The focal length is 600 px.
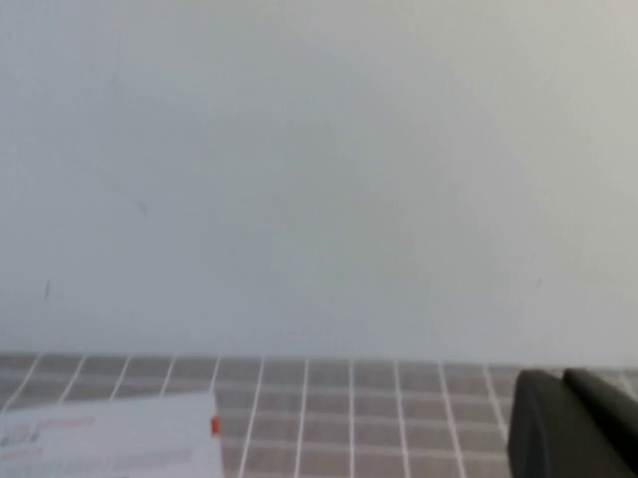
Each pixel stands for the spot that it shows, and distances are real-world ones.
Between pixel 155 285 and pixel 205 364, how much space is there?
104 mm

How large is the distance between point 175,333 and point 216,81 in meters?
0.289

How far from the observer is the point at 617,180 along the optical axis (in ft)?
1.805

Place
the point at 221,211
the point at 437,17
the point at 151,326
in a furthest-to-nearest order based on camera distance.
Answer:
the point at 151,326, the point at 221,211, the point at 437,17

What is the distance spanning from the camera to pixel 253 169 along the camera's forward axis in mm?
556

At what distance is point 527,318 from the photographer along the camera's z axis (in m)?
0.633

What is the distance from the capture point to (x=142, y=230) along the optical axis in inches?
23.41

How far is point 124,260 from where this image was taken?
61.5 centimetres

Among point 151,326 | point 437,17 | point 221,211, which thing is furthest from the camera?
point 151,326

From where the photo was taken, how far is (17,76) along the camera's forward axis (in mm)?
522

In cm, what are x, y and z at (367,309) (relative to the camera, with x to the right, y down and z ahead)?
(5.7, 5.8, 63.6)

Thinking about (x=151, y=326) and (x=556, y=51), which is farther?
(x=151, y=326)

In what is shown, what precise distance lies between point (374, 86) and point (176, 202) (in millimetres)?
216

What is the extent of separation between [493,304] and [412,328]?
0.089 metres

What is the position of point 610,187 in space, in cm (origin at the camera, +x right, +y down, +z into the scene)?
(27.2, -6.2, 55.3)

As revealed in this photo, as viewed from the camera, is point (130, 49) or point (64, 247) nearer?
point (130, 49)

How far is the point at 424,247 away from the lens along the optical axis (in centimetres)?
59.2

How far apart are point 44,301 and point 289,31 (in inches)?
15.27

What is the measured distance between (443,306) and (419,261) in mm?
63

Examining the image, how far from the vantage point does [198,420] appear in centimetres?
57.8

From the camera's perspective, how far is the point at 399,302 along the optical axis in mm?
629

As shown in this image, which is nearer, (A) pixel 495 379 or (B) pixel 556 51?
(B) pixel 556 51

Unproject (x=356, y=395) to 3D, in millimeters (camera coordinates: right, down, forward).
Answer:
(43, 144, 612)
